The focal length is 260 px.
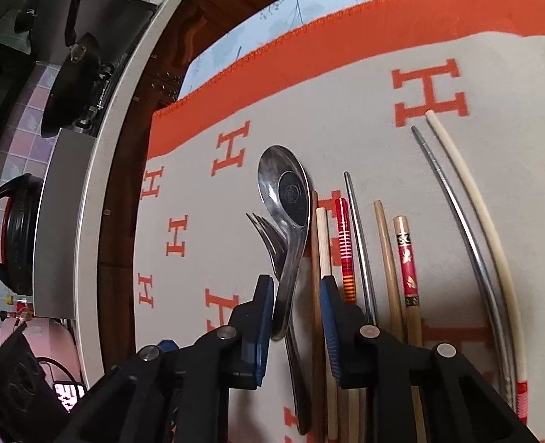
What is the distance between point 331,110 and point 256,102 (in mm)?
82

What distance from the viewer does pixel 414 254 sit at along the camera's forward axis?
0.105 meters

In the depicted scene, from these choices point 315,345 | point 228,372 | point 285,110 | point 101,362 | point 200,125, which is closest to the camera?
point 228,372

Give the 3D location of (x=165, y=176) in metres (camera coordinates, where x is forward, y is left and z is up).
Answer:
(0.295, 0.134, 0.055)

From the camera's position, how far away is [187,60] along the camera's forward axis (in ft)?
1.686

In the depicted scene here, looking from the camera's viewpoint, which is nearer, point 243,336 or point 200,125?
point 243,336

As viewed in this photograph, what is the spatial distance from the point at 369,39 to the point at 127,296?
1.557 ft

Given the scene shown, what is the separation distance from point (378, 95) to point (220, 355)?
5.99 inches

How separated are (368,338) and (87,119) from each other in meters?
0.662

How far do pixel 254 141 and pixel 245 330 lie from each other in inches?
5.87

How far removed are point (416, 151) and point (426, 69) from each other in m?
0.057

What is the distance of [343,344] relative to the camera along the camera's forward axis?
0.074 metres

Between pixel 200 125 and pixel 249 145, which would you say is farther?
pixel 200 125

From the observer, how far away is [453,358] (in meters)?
0.057

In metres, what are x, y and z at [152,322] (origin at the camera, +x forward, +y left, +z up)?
(0.267, 0.147, -0.120)

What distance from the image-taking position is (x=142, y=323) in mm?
287

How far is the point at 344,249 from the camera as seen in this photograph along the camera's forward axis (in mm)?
126

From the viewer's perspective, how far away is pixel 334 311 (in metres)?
0.090

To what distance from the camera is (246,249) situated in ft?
0.587

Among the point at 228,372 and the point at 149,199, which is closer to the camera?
the point at 228,372

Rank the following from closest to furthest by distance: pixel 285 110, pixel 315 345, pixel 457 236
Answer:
pixel 457 236, pixel 315 345, pixel 285 110

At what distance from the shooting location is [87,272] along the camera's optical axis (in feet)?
1.024

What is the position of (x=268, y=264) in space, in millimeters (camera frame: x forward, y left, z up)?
(163, 3, -28)
